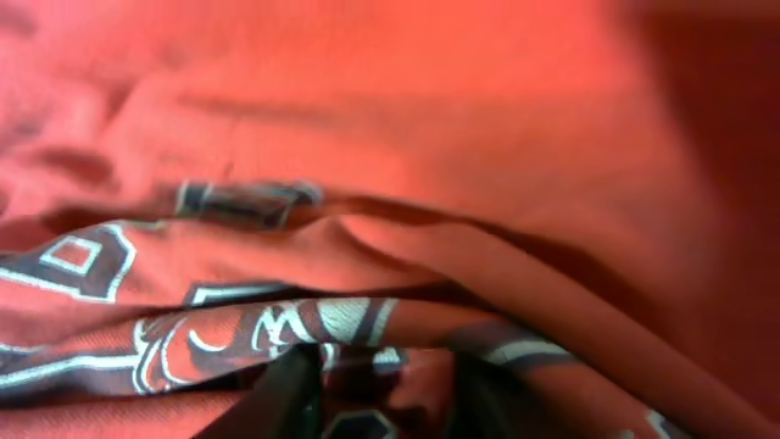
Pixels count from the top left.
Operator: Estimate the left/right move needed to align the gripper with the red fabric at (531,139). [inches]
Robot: 1.4 inches right or so.
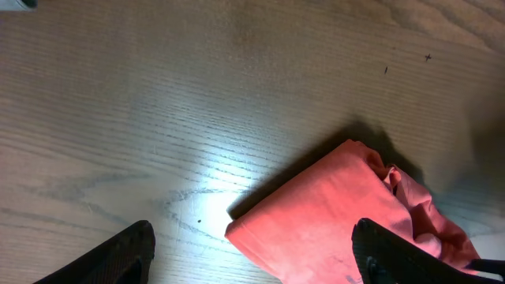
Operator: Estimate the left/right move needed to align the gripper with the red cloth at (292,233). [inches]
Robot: 1.5 inches right or so.
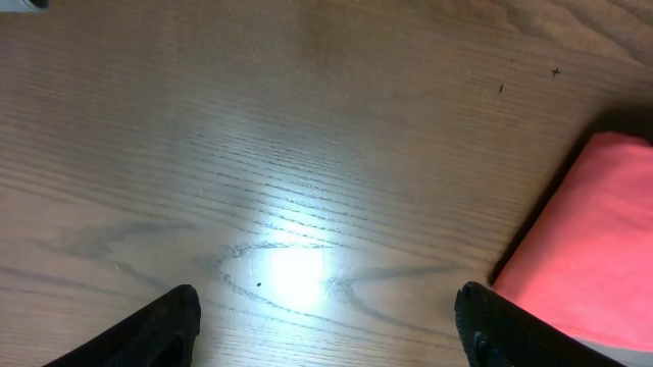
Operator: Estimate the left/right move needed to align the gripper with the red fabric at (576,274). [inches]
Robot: 7.6 inches right or so.
